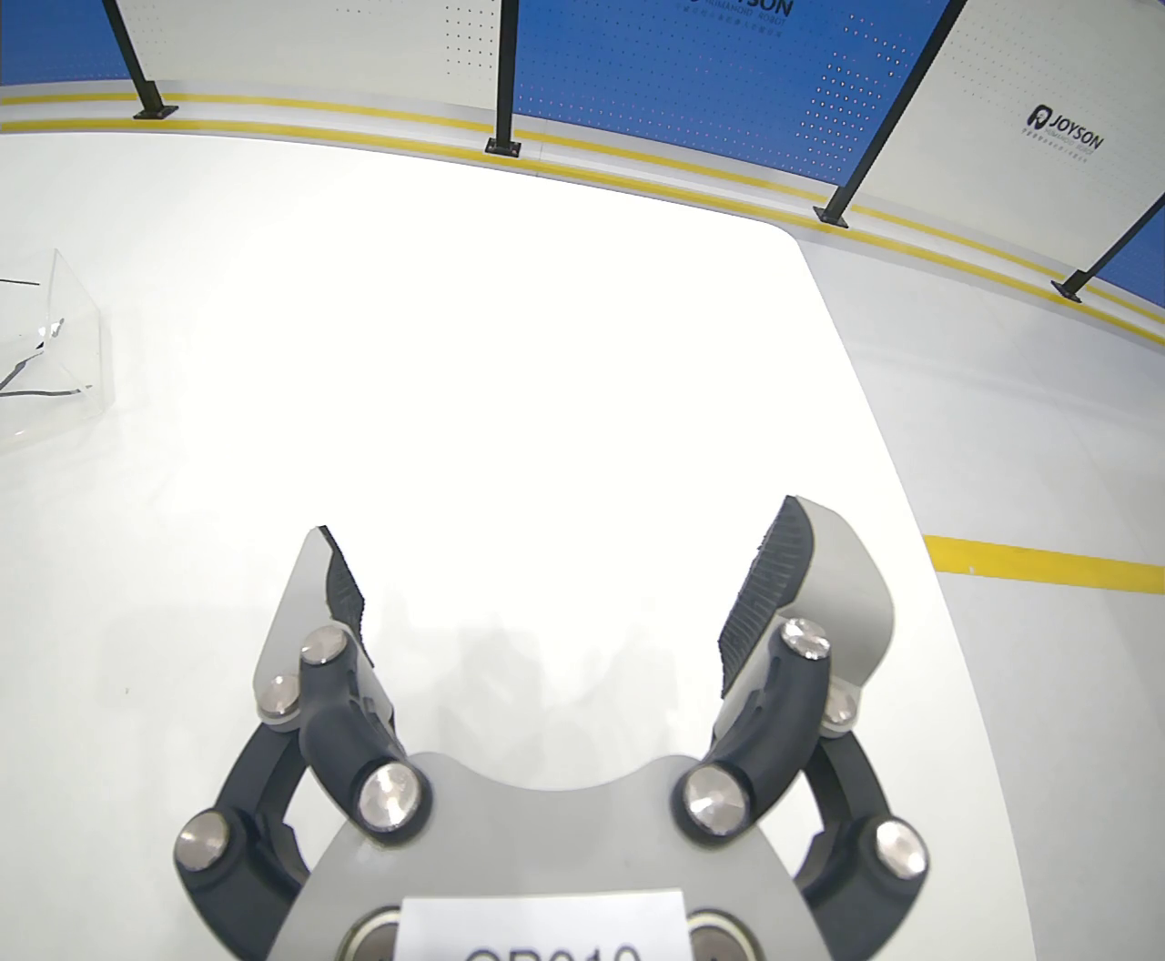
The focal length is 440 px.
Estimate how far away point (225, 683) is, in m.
0.168
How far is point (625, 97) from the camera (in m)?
1.364
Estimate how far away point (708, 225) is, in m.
0.414
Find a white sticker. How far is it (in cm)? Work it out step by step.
Position in the image: (543, 924)
Endpoints: (398, 925), (687, 925)
Apparent size = 687 − 398 = 289 px
Actual size ≈ 3.3 cm
Distance from the camera = focal length × actual size ÷ apparent size = 440 × 3.3 ÷ 289 = 5.0 cm
